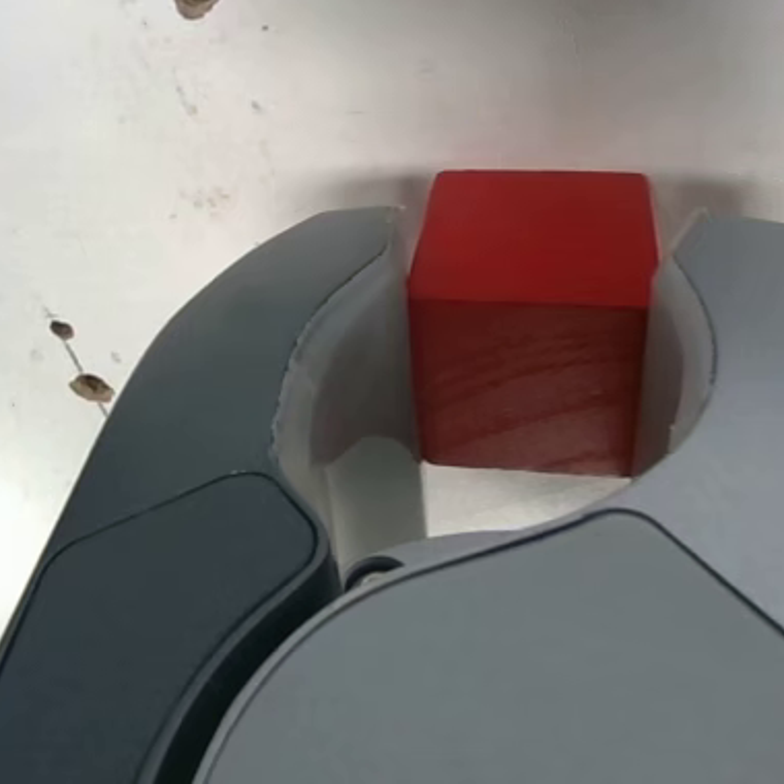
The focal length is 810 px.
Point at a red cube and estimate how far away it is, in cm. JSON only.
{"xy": [531, 273], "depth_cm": 12.2}
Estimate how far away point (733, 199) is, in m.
0.149
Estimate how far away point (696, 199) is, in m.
0.150
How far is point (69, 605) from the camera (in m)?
0.068
